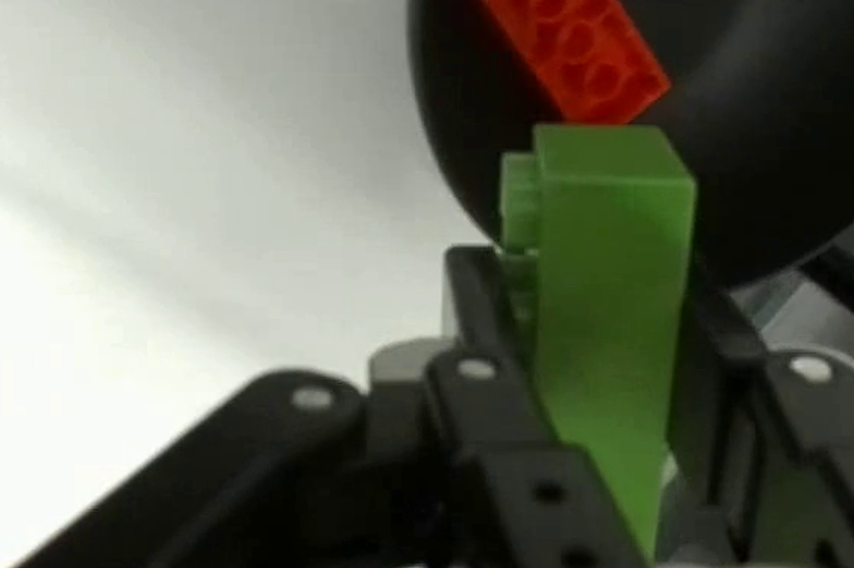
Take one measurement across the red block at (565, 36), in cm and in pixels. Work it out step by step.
Real size ≈ 3.3 cm
Opposite edges: (524, 64), (619, 1)
Size in pixels = √((619 - 524)² + (64 - 1)²) = 114 px
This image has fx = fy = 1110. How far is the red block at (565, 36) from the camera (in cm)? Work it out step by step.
Depth = focal length · real size / size in pixels = 1110 · 3.3 / 114 = 32.1 cm
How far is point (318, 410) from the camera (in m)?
0.117
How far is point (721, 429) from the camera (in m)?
0.143
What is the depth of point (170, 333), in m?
0.372
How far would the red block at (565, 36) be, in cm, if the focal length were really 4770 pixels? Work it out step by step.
Depth = focal length · real size / size in pixels = 4770 · 3.3 / 114 = 138.1 cm
